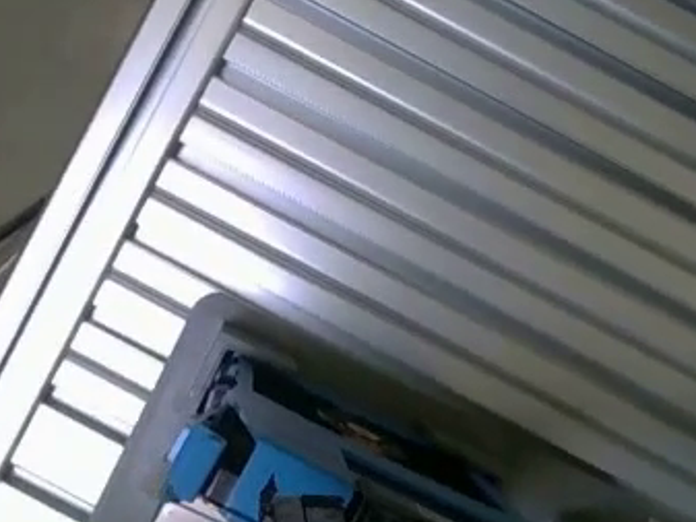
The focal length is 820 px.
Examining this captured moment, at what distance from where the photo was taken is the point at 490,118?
1.192ft

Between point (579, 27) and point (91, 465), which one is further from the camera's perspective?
point (579, 27)

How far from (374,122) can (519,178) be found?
6.6 centimetres

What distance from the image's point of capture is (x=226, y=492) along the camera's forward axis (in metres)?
0.19

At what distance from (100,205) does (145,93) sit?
0.170 feet

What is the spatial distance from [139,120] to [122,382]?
0.11 m

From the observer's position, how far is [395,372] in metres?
0.36

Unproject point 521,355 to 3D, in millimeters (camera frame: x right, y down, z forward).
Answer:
(73, 41, 363)

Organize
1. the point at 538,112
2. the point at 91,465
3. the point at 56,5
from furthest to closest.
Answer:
the point at 56,5 → the point at 538,112 → the point at 91,465

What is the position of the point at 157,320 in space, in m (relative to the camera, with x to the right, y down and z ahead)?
(-0.082, 0.026, 0.345)

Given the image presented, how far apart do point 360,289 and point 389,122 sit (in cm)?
7.3

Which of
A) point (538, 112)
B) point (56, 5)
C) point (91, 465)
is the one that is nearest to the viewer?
point (91, 465)

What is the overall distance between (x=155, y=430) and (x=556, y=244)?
0.617ft

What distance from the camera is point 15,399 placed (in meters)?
0.34

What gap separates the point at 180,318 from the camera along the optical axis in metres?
0.35

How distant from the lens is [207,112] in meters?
0.35

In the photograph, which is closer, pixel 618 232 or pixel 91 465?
pixel 91 465

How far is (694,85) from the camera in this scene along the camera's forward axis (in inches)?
14.64

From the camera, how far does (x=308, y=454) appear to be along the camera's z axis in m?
0.20

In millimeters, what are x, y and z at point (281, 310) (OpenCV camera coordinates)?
(-29, 21, 352)

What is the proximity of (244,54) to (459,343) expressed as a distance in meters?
0.15

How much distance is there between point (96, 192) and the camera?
1.123ft
